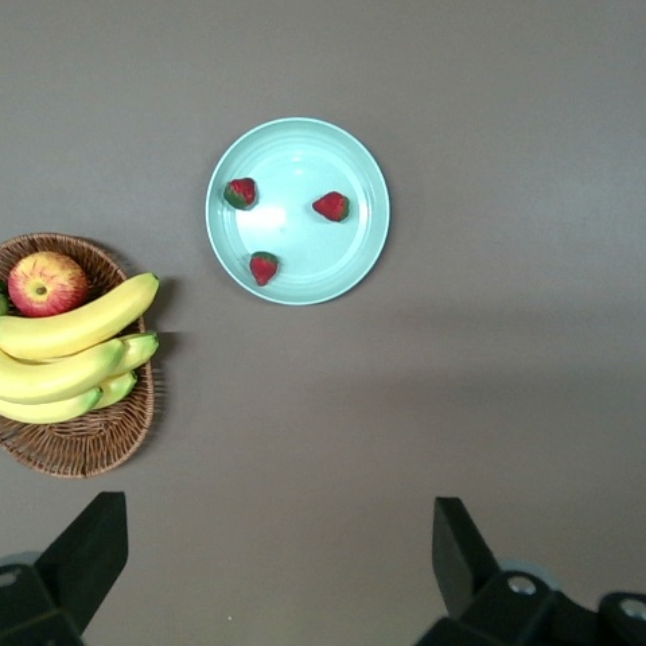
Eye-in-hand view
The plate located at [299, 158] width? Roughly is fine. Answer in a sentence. For the plate located at [299, 158], the width is 20 cm.
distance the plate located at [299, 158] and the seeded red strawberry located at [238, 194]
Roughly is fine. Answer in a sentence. The distance separating the plate located at [299, 158] and the seeded red strawberry located at [238, 194] is roughly 8 cm.
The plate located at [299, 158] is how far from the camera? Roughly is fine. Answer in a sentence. From where the picture was taken, the plate located at [299, 158] is about 57 cm away.
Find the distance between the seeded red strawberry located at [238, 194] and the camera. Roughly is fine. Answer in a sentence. The seeded red strawberry located at [238, 194] sits 55 cm from the camera.
